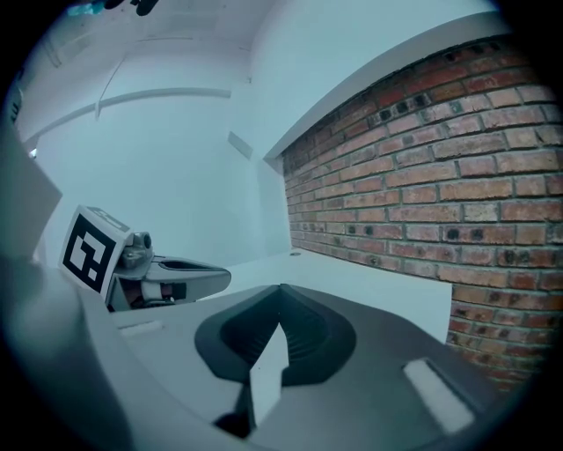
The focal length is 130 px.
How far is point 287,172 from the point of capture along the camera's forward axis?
878 millimetres

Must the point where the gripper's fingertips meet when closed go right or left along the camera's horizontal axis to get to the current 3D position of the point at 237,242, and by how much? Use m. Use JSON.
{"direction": "left", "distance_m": 0.294}

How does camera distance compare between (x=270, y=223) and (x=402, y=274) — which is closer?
(x=402, y=274)

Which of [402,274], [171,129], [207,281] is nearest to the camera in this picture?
[207,281]

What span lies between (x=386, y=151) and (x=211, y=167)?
0.951 m

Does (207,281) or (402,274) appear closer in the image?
(207,281)

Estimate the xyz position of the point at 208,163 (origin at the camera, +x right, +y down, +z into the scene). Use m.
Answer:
(-0.496, -0.410, 0.789)

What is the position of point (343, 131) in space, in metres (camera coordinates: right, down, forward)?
(0.260, -0.390, 0.467)

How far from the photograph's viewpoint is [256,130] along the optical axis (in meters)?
0.821

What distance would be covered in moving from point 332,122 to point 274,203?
586 millimetres

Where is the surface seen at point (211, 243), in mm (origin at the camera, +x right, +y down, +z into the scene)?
(-460, 128, 803)

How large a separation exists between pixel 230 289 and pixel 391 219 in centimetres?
61.5

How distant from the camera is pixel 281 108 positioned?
563 millimetres

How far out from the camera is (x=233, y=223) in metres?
0.864

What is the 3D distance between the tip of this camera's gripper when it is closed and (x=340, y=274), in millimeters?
434

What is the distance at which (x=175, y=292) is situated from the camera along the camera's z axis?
0.106 meters

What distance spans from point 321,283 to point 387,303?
21.3 cm

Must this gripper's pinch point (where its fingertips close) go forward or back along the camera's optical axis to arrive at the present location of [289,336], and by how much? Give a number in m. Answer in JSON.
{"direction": "back", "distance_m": 0.022}

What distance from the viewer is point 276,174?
0.907m

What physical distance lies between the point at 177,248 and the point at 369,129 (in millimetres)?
1156

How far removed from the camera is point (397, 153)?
31.6cm

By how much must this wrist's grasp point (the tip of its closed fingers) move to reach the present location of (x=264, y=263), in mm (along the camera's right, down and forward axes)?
(-86, 155, 567)

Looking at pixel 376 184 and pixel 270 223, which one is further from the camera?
pixel 270 223

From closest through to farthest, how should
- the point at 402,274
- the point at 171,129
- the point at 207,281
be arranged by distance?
the point at 207,281 < the point at 402,274 < the point at 171,129

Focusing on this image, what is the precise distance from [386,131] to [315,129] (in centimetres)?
37.1

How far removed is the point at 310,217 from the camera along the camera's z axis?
0.740m

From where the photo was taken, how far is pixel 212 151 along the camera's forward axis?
796mm
